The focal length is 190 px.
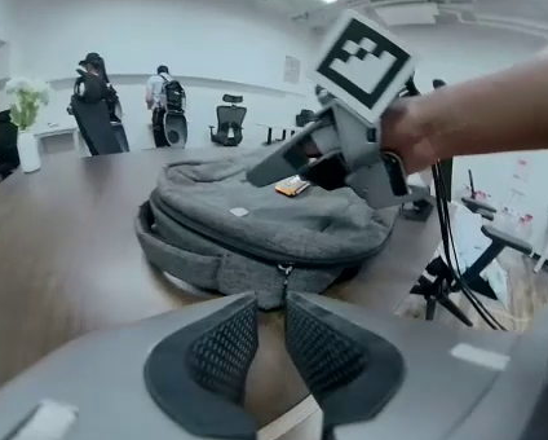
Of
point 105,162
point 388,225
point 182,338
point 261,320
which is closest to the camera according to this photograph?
point 182,338

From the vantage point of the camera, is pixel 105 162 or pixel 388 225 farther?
pixel 105 162

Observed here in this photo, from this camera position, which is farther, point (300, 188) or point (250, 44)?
point (250, 44)

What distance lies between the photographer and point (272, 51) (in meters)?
3.001

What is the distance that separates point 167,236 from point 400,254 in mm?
300

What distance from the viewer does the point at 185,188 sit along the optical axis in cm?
26.4

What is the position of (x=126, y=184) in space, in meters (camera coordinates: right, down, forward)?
(-0.303, -0.068, 0.336)

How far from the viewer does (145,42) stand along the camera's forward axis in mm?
1901

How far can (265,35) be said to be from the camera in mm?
2770

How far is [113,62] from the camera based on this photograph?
1.819 metres

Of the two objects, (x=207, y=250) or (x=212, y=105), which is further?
(x=212, y=105)

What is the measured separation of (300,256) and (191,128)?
363.1 centimetres

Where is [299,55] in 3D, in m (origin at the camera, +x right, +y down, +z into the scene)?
(0.570, -3.500, 3.315)

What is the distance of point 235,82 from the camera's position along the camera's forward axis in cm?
302.2

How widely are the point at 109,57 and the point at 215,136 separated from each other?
2159mm

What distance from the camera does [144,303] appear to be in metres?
0.143

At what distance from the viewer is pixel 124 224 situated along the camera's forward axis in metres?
0.228

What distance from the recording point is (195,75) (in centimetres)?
260.4

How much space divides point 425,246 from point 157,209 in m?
0.392

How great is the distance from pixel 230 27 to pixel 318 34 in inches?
85.49

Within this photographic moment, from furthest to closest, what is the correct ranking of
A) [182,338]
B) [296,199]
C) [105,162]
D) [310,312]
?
[105,162]
[296,199]
[310,312]
[182,338]

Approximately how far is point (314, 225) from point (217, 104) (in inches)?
145.42

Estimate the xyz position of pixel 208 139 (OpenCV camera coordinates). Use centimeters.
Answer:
(-120.9, -148.6, 330.1)
